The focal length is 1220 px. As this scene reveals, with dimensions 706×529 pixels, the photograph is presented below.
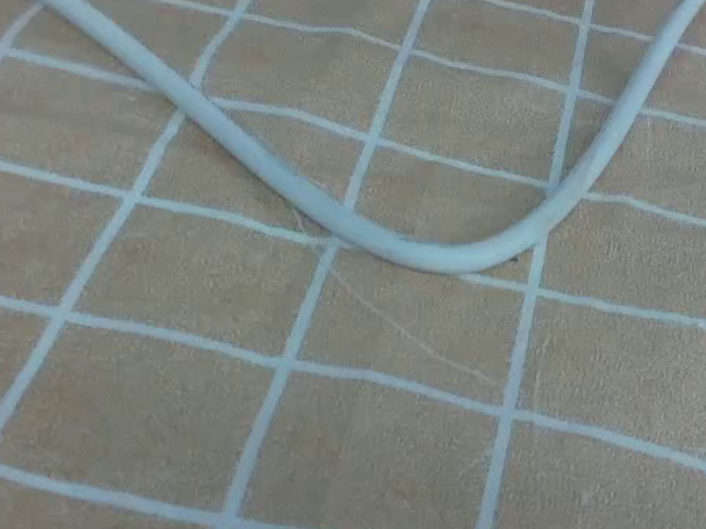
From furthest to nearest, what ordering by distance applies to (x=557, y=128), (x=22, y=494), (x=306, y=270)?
(x=557, y=128) > (x=306, y=270) > (x=22, y=494)

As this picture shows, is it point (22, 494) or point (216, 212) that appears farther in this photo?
point (216, 212)

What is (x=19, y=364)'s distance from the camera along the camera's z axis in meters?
0.238

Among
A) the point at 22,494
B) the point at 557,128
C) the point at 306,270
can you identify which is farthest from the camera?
the point at 557,128

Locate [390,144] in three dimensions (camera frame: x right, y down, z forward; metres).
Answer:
(0.009, -0.030, 0.302)

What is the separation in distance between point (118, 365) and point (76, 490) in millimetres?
29

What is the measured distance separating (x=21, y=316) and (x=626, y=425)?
123 mm

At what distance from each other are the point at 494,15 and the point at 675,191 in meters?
0.080

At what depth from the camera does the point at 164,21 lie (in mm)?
323

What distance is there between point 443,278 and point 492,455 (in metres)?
0.048

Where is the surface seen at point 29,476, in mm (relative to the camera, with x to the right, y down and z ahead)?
(-56, 37, 222)

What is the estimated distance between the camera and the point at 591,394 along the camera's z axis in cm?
25.6

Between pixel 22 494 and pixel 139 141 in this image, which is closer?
pixel 22 494

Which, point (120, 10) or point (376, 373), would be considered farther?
point (120, 10)

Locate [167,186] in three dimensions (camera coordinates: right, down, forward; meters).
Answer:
(-0.041, -0.017, 0.279)

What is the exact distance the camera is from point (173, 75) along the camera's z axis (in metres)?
0.300

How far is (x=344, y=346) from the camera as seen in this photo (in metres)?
0.254

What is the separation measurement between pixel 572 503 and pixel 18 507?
0.329 feet

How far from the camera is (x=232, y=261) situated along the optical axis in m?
0.266

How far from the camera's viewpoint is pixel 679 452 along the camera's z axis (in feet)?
0.814

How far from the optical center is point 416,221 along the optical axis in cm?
28.4

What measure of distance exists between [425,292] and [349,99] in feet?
0.220

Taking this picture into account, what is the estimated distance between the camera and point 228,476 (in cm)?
22.7
